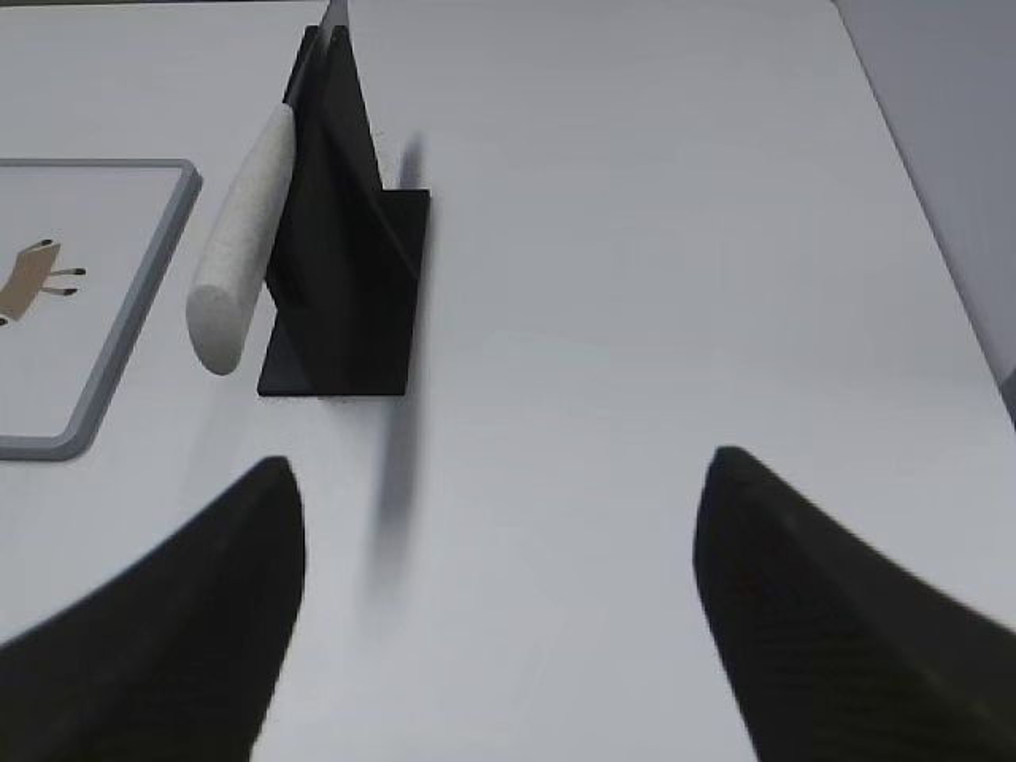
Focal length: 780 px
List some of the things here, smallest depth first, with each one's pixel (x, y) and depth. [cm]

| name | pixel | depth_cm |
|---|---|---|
| black stand | [345, 265] | 40.5 |
| gray tray | [86, 246] | 47.4 |

